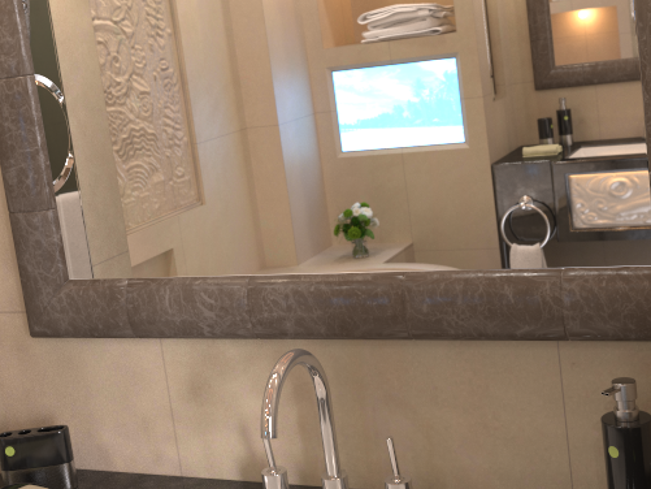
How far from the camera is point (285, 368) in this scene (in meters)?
1.55

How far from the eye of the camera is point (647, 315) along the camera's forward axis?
150 centimetres

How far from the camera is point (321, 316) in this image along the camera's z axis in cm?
169

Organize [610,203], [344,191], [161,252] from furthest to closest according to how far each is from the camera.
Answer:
1. [161,252]
2. [344,191]
3. [610,203]

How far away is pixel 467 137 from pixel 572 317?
0.90 ft

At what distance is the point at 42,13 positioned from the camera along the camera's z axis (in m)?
1.78

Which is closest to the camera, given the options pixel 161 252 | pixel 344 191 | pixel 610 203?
pixel 610 203

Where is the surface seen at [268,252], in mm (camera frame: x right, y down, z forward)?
(-86, 12, 1721)

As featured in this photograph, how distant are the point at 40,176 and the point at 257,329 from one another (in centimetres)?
44

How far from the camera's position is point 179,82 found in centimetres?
171

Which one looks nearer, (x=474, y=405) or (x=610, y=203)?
(x=610, y=203)

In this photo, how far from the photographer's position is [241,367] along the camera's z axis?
1810mm

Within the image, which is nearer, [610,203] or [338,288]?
[610,203]

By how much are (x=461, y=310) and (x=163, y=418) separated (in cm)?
58

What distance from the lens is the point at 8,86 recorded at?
5.96 feet

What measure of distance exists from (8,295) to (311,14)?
763mm

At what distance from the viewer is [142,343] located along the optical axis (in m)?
1.88

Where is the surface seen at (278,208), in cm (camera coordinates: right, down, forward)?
(-7, -5, 170)

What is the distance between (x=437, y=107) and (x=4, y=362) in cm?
93

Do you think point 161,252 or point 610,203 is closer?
point 610,203

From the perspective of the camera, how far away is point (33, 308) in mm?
1904

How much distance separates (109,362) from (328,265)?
1.51ft

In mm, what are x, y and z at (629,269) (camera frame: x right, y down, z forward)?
(388, 32, 1507)
